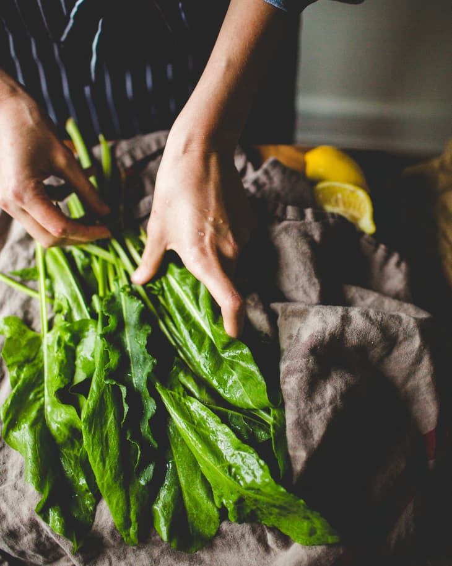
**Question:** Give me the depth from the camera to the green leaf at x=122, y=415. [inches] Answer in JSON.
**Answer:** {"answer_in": 21.2}

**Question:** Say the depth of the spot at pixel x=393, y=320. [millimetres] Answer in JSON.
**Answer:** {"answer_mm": 549}

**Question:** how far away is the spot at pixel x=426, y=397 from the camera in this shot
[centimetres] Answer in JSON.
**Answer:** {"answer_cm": 55.6}

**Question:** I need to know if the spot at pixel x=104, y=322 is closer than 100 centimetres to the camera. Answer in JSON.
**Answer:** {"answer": true}

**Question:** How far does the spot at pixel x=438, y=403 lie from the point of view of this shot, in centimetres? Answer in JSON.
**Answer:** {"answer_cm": 55.5}

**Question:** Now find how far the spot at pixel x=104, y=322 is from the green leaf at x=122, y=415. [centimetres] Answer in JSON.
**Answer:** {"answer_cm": 8.9}

